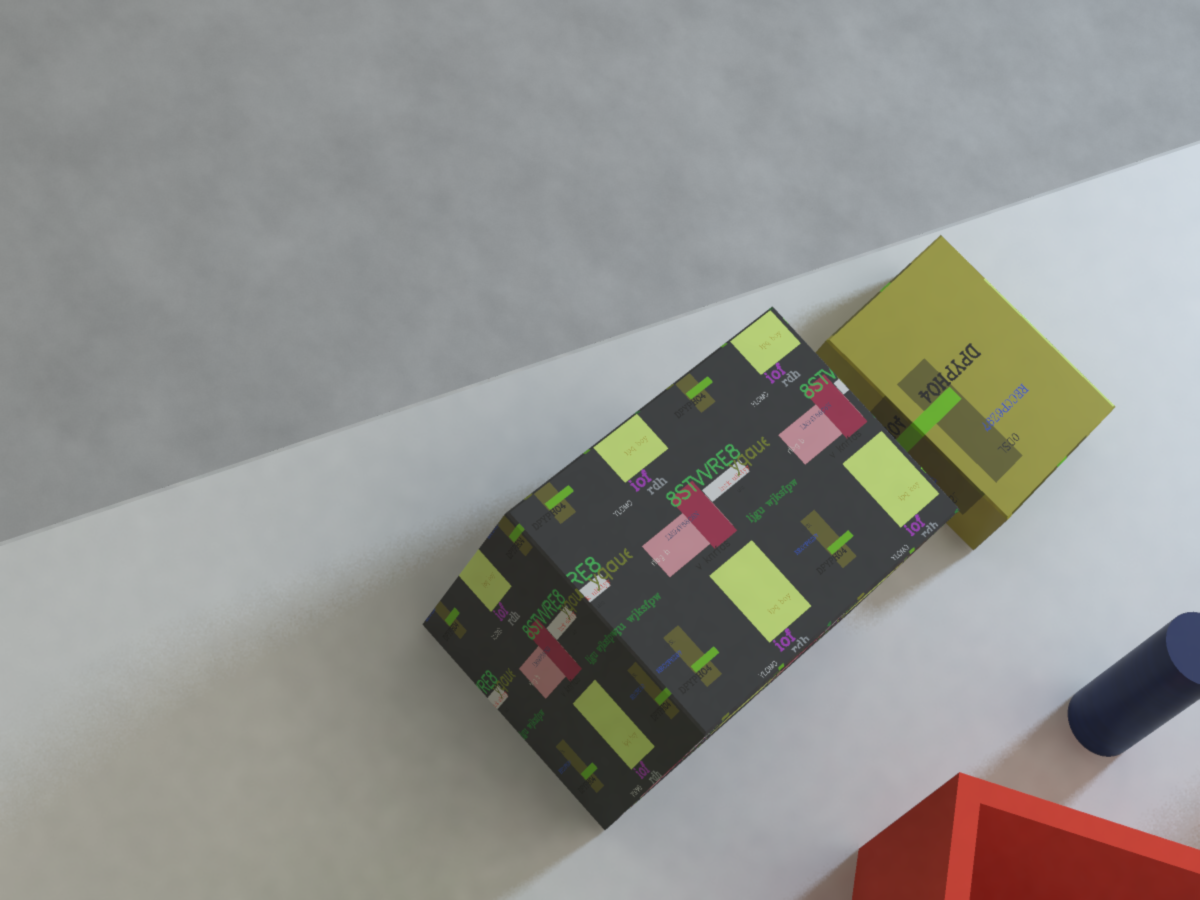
Prompt: How much distance lies between the box at pixel (965,387) and the cylinder at pixel (1140,690), point to point?
A. 13 centimetres
B. 6 centimetres
Response: A. 13 centimetres

Prompt: Where along the depth axis is the box at pixel (965,387), counting from the camera?
A. 186 centimetres
B. 100 centimetres
Response: B. 100 centimetres

Prompt: Kindly provide the distance between pixel (480,753) and pixel (858,568).
A. 14 centimetres
B. 3 centimetres
C. 7 centimetres
Response: A. 14 centimetres

Prompt: Of the cylinder at pixel (1140,690) and pixel (1049,5), which sits deeper in the scene?
A. the cylinder at pixel (1140,690)
B. pixel (1049,5)
Response: B. pixel (1049,5)

